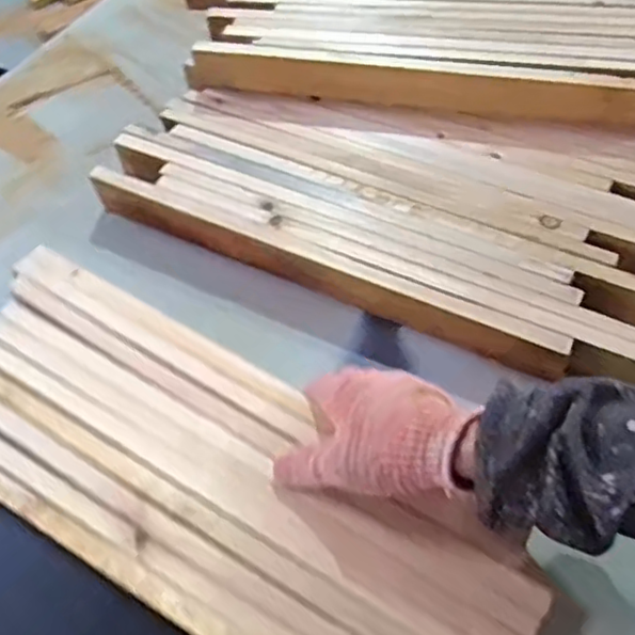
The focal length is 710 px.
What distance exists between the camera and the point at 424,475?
45.9 cm

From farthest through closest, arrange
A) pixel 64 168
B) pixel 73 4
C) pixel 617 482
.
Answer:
pixel 73 4 > pixel 64 168 > pixel 617 482

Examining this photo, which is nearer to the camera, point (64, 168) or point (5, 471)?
point (5, 471)

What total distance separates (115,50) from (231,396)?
0.585 metres

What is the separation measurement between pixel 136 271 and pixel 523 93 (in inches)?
16.77

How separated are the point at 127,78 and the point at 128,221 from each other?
254 mm

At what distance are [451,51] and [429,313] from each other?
297 mm

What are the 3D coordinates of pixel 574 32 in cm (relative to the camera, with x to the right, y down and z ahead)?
(26.5, -29.3, 71.0)

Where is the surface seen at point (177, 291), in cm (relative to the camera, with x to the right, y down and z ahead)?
(-13.5, -2.5, 69.0)

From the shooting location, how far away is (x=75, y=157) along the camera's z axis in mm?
808

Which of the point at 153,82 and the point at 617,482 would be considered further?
the point at 153,82

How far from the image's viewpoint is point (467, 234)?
638 mm

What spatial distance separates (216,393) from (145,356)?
7.1 centimetres

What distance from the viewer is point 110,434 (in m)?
0.558

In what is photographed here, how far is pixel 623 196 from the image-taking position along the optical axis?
645 millimetres

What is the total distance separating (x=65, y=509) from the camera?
0.531 meters

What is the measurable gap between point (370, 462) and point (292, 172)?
0.339 metres

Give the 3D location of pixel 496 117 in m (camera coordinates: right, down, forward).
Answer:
(0.186, -0.207, 0.721)

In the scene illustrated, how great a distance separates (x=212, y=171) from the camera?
2.328ft

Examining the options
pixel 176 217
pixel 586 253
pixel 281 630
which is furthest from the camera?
pixel 176 217

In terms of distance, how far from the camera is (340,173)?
0.693 m

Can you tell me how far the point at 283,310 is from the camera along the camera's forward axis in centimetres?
65.8

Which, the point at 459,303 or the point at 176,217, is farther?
the point at 176,217
